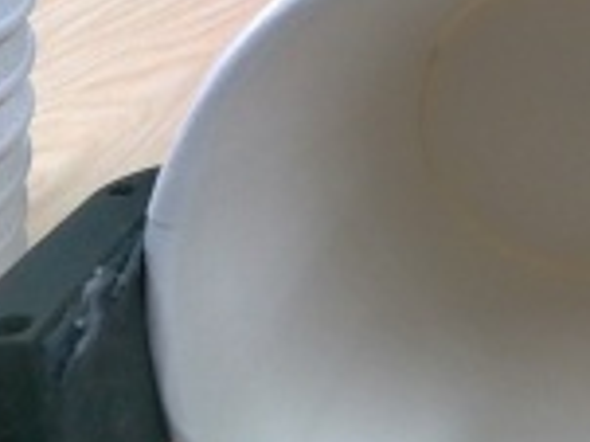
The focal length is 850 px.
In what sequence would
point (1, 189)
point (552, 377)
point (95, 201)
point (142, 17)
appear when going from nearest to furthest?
point (95, 201)
point (552, 377)
point (1, 189)
point (142, 17)

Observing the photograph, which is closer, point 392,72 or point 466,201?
point 392,72

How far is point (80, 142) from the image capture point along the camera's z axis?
0.342 metres

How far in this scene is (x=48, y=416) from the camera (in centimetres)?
6.9

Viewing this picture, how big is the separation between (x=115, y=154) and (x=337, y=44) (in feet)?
0.877

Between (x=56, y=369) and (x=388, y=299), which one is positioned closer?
(x=56, y=369)

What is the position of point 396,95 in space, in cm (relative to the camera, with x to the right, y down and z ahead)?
(1.3, -1.6, 10.8)

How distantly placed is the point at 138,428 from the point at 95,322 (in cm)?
1.3

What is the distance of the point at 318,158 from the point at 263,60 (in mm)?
23

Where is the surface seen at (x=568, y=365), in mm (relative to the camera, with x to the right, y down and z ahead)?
(37, 20, 111)

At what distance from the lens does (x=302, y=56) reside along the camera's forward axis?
7.9cm

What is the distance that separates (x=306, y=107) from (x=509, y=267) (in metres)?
0.055

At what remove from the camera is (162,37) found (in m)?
0.424

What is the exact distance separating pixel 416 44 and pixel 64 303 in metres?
0.053

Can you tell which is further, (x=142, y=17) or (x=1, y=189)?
(x=142, y=17)

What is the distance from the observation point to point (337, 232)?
102 millimetres

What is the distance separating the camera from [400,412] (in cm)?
10.0

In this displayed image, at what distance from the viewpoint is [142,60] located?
40.3cm

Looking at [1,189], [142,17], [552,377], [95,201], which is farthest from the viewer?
[142,17]

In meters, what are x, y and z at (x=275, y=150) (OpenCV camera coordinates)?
(-0.002, -0.007, 0.087)

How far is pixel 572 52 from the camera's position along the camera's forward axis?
108mm

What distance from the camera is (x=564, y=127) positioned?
11.7cm

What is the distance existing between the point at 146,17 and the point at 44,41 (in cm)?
5.7
